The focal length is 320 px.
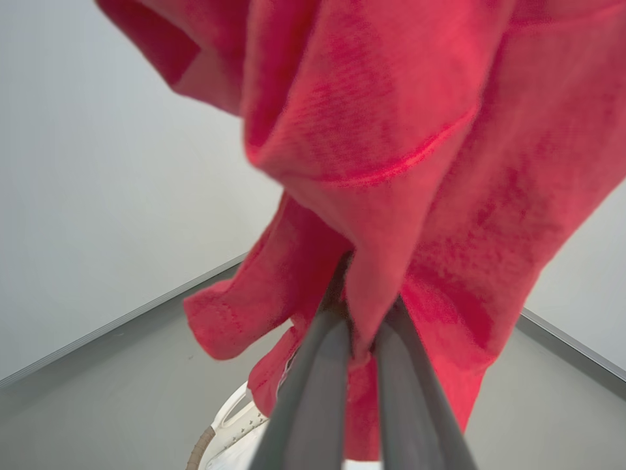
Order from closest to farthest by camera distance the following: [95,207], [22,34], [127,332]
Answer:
[22,34], [95,207], [127,332]

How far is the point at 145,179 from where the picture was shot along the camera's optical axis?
1.545 feet

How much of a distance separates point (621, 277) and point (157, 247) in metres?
0.71

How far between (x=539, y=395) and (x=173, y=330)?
2.243 ft

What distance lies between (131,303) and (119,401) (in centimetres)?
15.5

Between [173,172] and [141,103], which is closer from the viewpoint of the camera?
[141,103]

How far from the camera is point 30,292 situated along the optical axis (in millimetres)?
448

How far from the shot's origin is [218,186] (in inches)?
21.75

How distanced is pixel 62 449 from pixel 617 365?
0.86 meters

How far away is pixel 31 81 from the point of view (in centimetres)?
35.3

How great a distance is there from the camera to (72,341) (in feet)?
1.72

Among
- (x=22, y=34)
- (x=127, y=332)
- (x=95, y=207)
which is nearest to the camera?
(x=22, y=34)

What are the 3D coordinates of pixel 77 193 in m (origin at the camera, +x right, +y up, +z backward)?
(-0.292, 0.052, -0.426)

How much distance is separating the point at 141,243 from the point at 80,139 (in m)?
0.17

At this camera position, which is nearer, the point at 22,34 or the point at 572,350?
the point at 22,34

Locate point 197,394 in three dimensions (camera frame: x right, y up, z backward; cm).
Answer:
(-18.7, -26.2, -54.2)

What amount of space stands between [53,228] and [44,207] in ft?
0.10

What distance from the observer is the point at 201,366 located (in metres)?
0.58

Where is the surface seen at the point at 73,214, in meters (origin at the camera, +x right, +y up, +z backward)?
(-0.303, 0.026, -0.435)

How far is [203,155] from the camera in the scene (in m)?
0.51

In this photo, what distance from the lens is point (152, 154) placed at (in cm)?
46.0

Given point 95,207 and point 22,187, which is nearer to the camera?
point 22,187

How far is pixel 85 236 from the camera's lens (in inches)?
18.06
